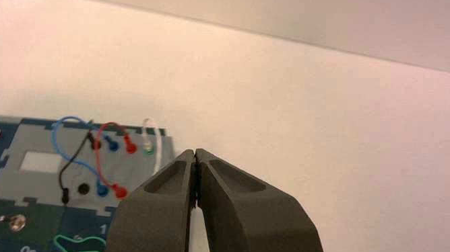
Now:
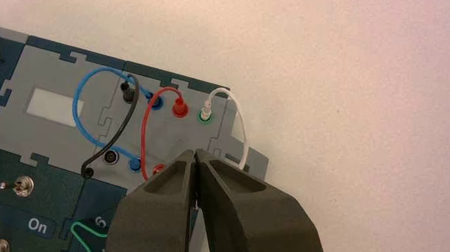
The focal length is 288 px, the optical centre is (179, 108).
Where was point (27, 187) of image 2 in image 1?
[19, 223]
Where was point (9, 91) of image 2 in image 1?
[7, 156]
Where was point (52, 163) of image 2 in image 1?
[39, 201]
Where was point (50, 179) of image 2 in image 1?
[38, 214]
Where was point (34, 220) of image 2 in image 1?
[25, 248]
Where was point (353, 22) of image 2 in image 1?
[257, 79]
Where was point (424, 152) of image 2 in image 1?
[328, 158]
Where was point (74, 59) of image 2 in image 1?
[55, 127]
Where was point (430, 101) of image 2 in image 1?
[323, 122]
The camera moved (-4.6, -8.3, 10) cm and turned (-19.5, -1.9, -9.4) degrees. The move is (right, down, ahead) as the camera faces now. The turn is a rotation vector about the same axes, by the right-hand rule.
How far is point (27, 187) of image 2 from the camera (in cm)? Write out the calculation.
In image 1: (19, 223)
Lens distortion: small
Corrected for the turn = (19, 223) rotated by (19.5, 1.9, 9.4) degrees = (32, 95)
Shift in y = 95 - 187 = -92 px
Pixels from centre = 95 - 108 = -13 px
Depth = (focal length * move down - pixels from centre * move ahead) / shift = (288 * (-8.3) - (-13) * 10) / (-92) = (-2390.4 - (-130)) / (-92) = -2260.4 / (-92) = 24.6 cm
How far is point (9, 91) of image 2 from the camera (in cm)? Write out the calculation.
In image 1: (7, 156)
Lens distortion: small
Corrected for the turn = (7, 156) rotated by (19.5, 1.9, 9.4) degrees = (19, 29)
Shift in y = 29 - 91 = -62 px
Pixels from centre = 29 - 108 = -79 px
Depth = (focal length * move down - pixels from centre * move ahead) / shift = (288 * (-8.3) - (-79) * 10) / (-62) = (-2390.4 - (-790)) / (-62) = -1600.4 / (-62) = 25.8 cm
